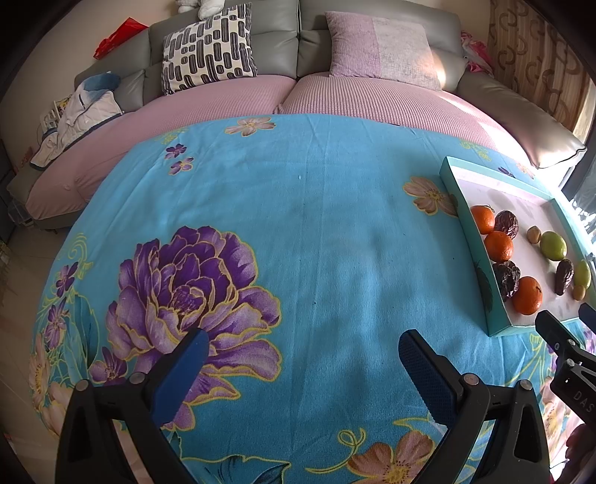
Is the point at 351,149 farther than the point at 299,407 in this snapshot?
Yes

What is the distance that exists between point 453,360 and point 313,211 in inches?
7.43

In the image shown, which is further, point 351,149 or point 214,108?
point 214,108

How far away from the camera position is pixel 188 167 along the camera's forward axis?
0.918ft

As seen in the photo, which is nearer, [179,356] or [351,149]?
[179,356]

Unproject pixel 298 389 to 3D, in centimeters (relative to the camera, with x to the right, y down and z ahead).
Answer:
(-0.2, 8.7, 13.8)

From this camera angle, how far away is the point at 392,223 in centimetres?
21.5

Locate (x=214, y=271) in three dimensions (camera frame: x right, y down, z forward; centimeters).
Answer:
(-7.6, 0.8, 18.8)

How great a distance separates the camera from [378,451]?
109mm

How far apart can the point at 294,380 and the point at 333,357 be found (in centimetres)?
3.2

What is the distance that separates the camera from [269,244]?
203 millimetres

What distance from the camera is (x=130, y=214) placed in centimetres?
23.3

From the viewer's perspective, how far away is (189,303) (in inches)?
6.76

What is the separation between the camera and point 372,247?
7.84 inches

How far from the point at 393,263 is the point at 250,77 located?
0.826 m

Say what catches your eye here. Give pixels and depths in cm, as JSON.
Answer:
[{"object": "blue flowered cloth", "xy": [298, 223], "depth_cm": 21.6}]

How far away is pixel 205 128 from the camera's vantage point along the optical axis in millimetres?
344

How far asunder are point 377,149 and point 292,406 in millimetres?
328
